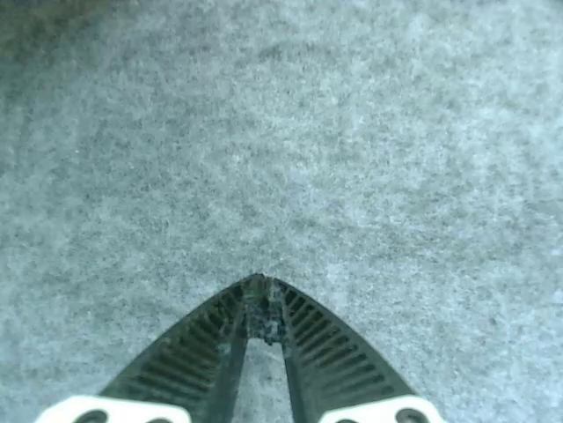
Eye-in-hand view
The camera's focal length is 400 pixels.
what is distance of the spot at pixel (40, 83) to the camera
From where the picture was taken, the spot at pixel (40, 83) is about 0.154 m away.
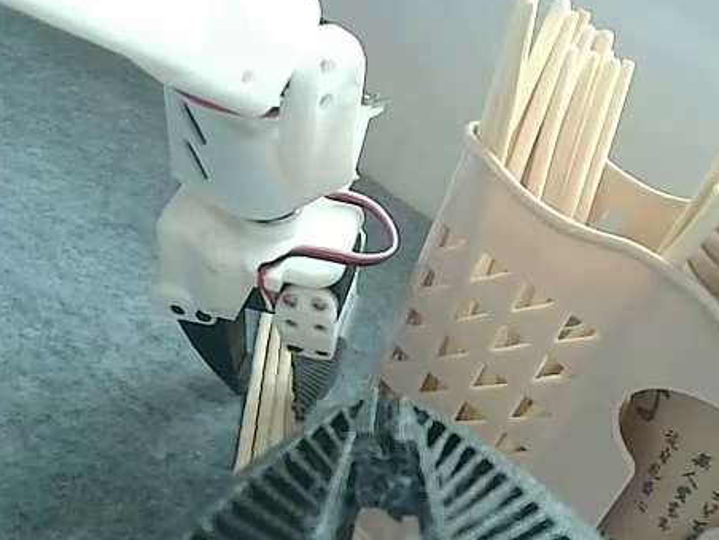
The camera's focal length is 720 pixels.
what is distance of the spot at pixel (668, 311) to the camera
From where the picture was taken, the spot at pixel (668, 311) is about 0.176 m away.
